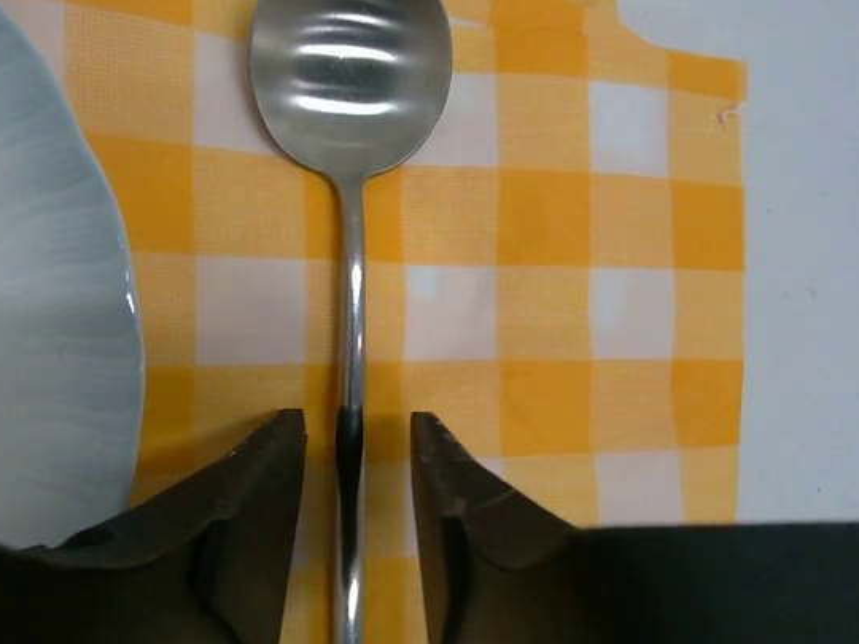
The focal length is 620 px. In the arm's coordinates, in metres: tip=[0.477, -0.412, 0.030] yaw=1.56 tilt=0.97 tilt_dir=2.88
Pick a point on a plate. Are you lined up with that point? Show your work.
Plate: at (11, 350)
Going straight down, the gripper lands at: (364, 418)
Gap right in the image ~ -0.070 m
Gap up in the image ~ 0.015 m
Image right, in the arm's axes = (cos(yaw), sin(yaw)) = (cos(1.56), sin(1.56)) = (0.011, 1.000)
Image up, in the arm's axes = (-sin(yaw), cos(yaw)) = (-1.000, 0.011)
Move = gap right * image right + gap up * image up = -0.070 * (0.011, 1.000) + 0.015 * (-1.000, 0.011) = (-0.016, -0.070) m
Goal = tip + move = (0.477, -0.412) + (-0.016, -0.070) = (0.461, -0.482) m
Distance to move = sqrt((-0.016)**2 + (-0.070)**2) = 0.072 m
Lined up (within 0.02 m)? 0.072 >= 0.02, so no
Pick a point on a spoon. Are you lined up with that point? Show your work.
Spoon: at (350, 38)
Going straight down, the gripper lands at: (364, 418)
Gap right in the image ~ -0.006 m
Gap up in the image ~ 0.086 m
Image right, in the arm's axes = (cos(yaw), sin(yaw)) = (cos(1.56), sin(1.56)) = (0.011, 1.000)
Image up, in the arm's axes = (-sin(yaw), cos(yaw)) = (-1.000, 0.011)
Move = gap right * image right + gap up * image up = -0.006 * (0.011, 1.000) + 0.086 * (-1.000, 0.011) = (-0.086, -0.005) m
Goal = tip + move = (0.477, -0.412) + (-0.086, -0.005) = (0.391, -0.417) m
Distance to move = sqrt((-0.086)**2 + (-0.005)**2) = 0.086 m
Lined up (within 0.02 m)? 0.086 >= 0.02, so no
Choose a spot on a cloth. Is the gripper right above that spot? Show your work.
Cloth: at (555, 239)
Going straight down, the gripper lands at: (364, 418)
Gap right in the image ~ 0.054 m
Gap up in the image ~ 0.047 m
Image right, in the arm's axes = (cos(yaw), sin(yaw)) = (cos(1.56), sin(1.56)) = (0.011, 1.000)
Image up, in the arm's axes = (-sin(yaw), cos(yaw)) = (-1.000, 0.011)
Move = gap right * image right + gap up * image up = 0.054 * (0.011, 1.000) + 0.047 * (-1.000, 0.011) = (-0.046, 0.055) m
Goal = tip + move = (0.477, -0.412) + (-0.046, 0.055) = (0.431, -0.357) m
Distance to move = sqrt((-0.046)**2 + 0.055**2) = 0.072 m
Lined up (within 0.02 m)? 0.072 >= 0.02, so no
